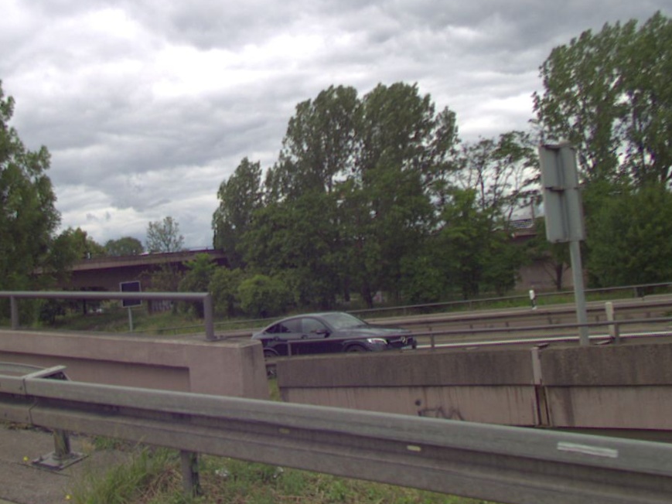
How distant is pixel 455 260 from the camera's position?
64.9 meters

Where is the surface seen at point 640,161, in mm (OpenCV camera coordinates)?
(24540, -7314, 69085)

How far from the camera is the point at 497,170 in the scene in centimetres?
7897

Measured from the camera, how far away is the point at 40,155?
15238 millimetres

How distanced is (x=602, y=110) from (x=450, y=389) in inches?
2277

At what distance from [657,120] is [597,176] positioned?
21.0 ft

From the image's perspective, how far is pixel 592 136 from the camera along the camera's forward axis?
72.5 metres

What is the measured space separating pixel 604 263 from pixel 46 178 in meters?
46.3

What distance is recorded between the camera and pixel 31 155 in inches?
599

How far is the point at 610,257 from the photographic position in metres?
54.4

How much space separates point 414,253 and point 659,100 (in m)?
21.6

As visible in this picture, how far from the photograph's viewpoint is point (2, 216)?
14.0 metres

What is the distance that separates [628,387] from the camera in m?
12.1

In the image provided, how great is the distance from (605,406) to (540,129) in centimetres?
6378

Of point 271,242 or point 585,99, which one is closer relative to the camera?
point 585,99

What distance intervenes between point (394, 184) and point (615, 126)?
56.9ft

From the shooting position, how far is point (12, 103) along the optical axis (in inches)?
592

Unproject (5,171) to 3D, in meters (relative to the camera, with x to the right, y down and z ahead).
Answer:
(-6.52, -1.55, 14.40)

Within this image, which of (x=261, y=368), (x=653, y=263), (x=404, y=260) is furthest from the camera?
(x=404, y=260)

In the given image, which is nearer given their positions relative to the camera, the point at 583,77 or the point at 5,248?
the point at 5,248

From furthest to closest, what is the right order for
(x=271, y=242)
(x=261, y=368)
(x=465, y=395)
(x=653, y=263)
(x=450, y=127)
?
(x=450, y=127) → (x=271, y=242) → (x=653, y=263) → (x=261, y=368) → (x=465, y=395)

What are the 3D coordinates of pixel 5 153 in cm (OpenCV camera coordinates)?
(-650, -190, 1435)

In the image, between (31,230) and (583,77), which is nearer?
(31,230)
